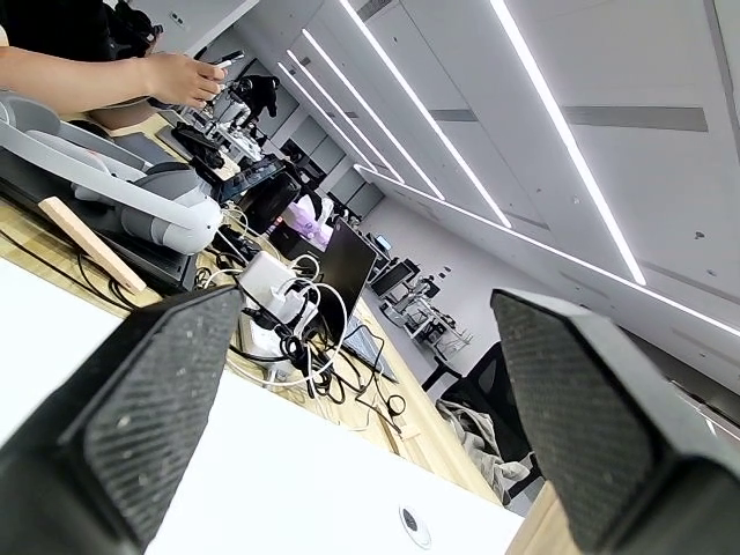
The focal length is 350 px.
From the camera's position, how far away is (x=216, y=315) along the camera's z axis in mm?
84

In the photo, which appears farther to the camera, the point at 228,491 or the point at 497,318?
the point at 228,491

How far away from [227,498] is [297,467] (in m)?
0.106

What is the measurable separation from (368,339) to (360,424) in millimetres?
492

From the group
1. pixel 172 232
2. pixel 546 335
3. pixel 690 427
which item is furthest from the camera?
pixel 172 232

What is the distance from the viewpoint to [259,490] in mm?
329

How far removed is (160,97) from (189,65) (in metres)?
0.079

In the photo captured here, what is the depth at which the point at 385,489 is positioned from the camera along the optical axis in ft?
1.610

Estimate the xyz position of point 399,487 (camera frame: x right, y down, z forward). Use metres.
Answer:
(0.048, 0.301, 0.524)

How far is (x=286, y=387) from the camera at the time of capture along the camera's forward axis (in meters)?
0.519

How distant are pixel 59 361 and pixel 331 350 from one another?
1.843 feet

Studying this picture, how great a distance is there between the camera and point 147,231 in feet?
1.495

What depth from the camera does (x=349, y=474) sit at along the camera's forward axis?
456 millimetres

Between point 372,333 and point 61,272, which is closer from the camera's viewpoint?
point 61,272

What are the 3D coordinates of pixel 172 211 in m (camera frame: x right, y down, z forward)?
(-0.251, -0.097, 0.454)

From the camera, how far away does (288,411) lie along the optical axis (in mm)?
466

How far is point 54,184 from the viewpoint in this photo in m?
0.417

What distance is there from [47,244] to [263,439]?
31.8 centimetres

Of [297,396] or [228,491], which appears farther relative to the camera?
[297,396]

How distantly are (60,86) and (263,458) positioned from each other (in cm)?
57.6

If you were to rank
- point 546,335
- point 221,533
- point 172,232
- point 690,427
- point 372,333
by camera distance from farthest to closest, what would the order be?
1. point 372,333
2. point 172,232
3. point 221,533
4. point 546,335
5. point 690,427

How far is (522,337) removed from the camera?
0.083 meters

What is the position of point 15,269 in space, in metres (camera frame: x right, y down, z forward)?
(-0.321, -0.015, 0.318)
